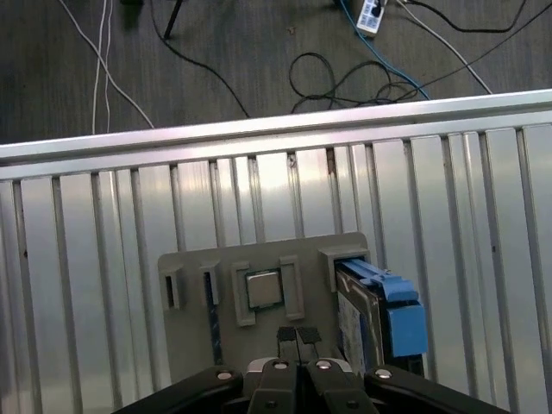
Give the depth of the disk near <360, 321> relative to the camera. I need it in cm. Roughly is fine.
23
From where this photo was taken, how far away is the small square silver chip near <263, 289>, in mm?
326
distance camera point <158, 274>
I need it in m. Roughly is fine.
0.34
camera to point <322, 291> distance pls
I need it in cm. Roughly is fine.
33
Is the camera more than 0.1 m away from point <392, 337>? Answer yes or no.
yes
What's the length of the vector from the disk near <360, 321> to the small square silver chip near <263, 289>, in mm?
118
